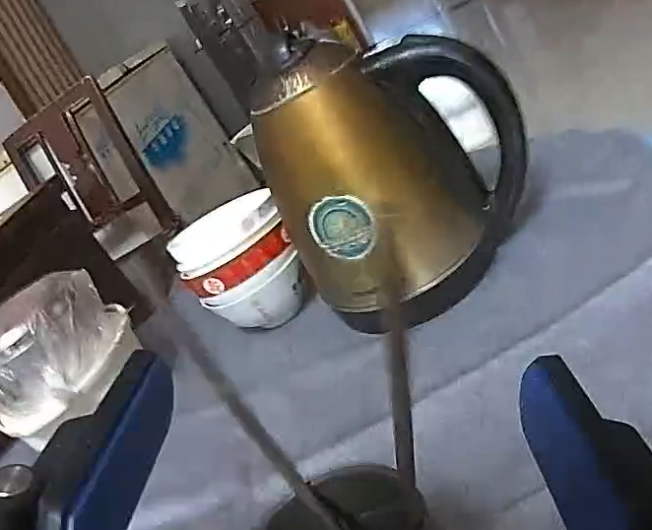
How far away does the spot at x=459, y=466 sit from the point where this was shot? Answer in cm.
33.0 centimeters
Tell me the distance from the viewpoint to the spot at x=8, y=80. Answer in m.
2.330 meters
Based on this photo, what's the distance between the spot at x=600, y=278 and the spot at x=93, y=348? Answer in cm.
42.3 centimeters
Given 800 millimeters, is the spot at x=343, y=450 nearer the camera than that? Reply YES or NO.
YES
